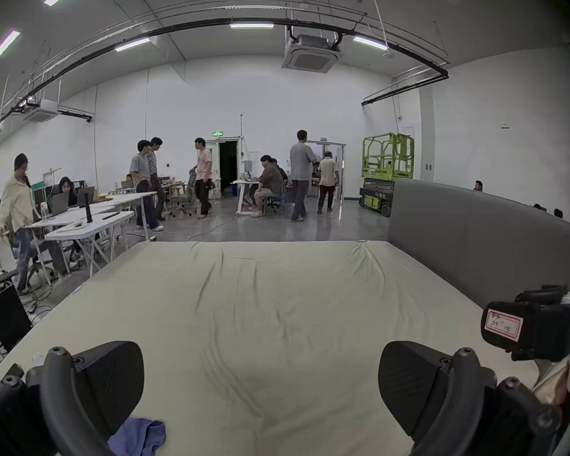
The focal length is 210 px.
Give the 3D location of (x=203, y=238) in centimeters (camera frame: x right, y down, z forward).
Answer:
(-127.7, 16.1, 310.6)

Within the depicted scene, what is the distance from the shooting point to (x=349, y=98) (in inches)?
265.56

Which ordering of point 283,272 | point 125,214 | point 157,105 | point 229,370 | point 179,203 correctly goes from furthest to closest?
point 157,105 > point 179,203 > point 125,214 > point 283,272 > point 229,370

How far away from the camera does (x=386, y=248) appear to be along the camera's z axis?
4.649ft

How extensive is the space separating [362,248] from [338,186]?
6.671 metres

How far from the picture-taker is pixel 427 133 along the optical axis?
235.42 inches

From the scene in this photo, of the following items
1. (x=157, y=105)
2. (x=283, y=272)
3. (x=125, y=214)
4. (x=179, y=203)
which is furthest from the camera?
(x=157, y=105)

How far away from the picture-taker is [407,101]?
6.354 metres

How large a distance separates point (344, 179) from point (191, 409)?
25.947 feet

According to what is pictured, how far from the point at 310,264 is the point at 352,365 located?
0.673 meters

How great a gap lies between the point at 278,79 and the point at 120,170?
667.6cm

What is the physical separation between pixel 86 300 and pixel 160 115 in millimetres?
7653

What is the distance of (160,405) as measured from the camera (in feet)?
1.013

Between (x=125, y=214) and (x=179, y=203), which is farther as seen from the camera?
(x=179, y=203)

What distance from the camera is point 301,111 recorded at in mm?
6667

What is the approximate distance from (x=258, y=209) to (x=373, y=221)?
2685 mm

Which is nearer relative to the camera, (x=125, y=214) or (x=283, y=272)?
(x=283, y=272)

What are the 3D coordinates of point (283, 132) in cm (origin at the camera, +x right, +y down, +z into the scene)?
(2.6, -328.3, 677.4)

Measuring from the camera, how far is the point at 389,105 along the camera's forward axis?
22.878ft

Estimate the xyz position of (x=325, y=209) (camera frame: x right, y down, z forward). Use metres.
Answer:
(1.130, -0.525, 5.771)

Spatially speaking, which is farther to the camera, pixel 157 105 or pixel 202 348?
pixel 157 105

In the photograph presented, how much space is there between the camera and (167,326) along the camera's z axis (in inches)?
23.06

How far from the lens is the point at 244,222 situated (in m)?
4.109
